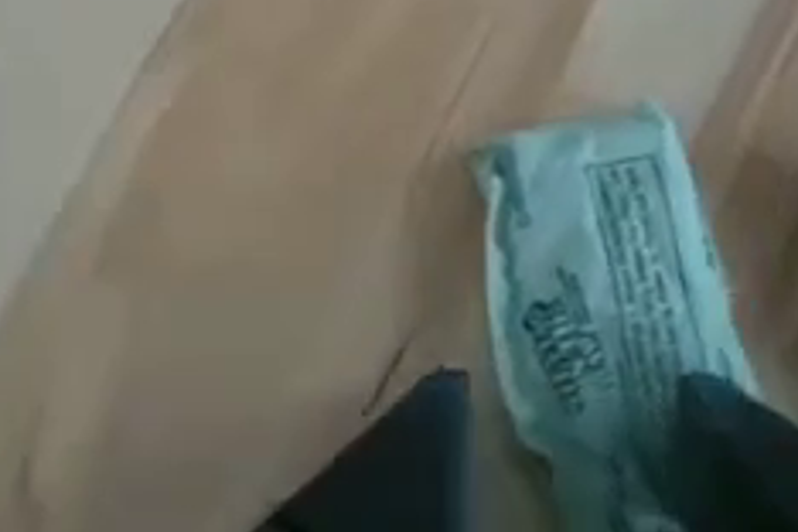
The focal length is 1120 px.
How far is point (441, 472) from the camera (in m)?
0.086
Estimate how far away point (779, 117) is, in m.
0.120
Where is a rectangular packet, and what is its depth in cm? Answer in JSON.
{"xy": [601, 267], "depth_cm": 10.1}
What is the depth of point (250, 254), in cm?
10.7
